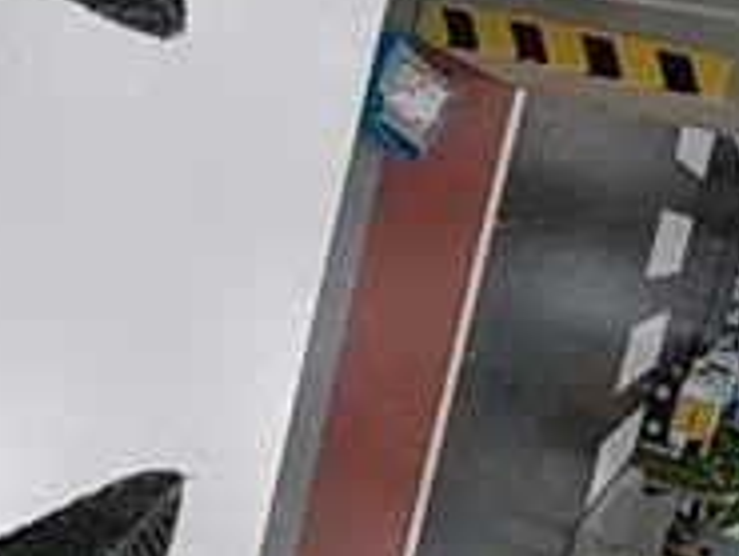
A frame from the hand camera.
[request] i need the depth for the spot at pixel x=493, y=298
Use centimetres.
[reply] 339.4
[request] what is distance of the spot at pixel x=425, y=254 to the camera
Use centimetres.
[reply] 270.8
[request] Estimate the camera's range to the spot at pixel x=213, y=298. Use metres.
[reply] 0.439
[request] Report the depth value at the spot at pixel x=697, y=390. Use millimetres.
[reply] 8395
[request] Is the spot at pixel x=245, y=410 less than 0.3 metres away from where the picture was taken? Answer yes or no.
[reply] No.
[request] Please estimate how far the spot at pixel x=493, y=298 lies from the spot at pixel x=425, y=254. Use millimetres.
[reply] 770
